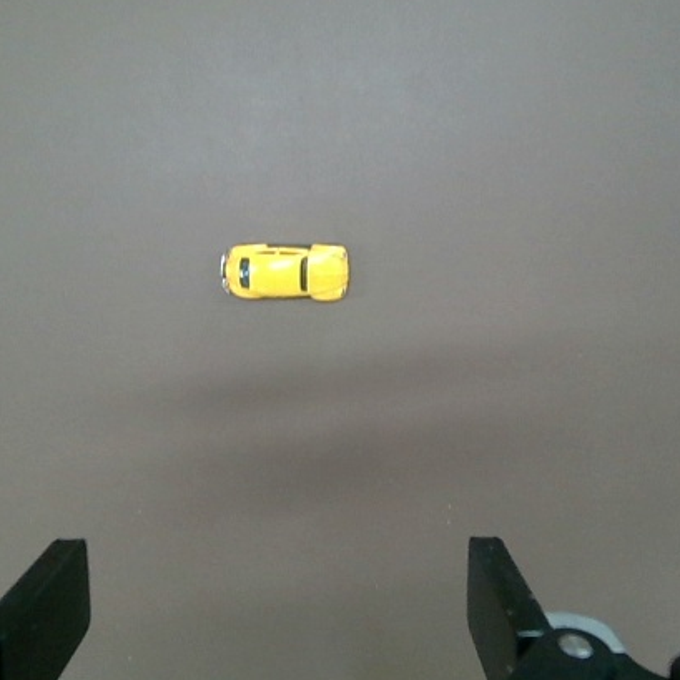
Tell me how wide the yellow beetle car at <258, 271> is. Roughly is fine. 2 inches wide.
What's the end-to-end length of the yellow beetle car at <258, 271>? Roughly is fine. It comes to about 4 inches.
